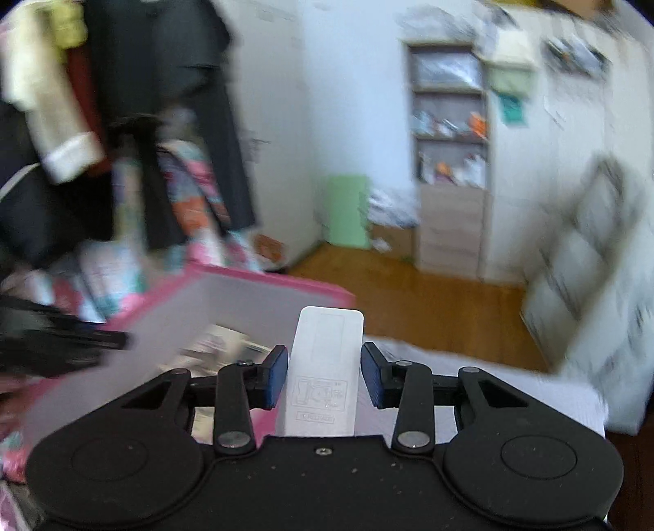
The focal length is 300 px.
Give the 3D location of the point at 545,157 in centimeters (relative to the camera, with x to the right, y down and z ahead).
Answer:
(126.4, -71.6, 127.7)

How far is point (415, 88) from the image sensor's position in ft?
4.999

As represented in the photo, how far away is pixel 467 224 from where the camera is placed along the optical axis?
5.728ft

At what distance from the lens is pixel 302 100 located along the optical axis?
2046 millimetres

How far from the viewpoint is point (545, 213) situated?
1.418 m

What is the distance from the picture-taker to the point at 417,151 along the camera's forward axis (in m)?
1.816

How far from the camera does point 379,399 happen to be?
9.4cm

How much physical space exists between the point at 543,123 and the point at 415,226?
116.4 cm

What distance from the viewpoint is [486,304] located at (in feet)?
5.392

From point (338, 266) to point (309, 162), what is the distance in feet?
2.866

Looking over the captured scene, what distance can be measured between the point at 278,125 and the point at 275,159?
254 mm

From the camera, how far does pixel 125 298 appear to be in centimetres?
79.3

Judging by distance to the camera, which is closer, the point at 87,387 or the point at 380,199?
the point at 87,387

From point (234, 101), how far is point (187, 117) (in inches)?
8.01

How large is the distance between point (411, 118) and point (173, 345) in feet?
6.255

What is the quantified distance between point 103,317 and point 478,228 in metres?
1.967

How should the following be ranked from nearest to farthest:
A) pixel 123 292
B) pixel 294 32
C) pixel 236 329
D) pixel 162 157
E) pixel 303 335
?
pixel 303 335
pixel 236 329
pixel 123 292
pixel 162 157
pixel 294 32

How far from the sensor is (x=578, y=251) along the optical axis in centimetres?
61.1

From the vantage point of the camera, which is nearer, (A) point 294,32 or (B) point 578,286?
(B) point 578,286

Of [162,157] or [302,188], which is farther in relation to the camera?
[302,188]

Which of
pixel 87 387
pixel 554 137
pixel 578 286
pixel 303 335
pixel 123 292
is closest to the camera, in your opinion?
pixel 303 335

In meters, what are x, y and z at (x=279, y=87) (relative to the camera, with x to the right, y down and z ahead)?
(-0.300, -1.367, 1.790)

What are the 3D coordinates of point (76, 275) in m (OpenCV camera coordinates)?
(-0.723, -0.024, 0.678)
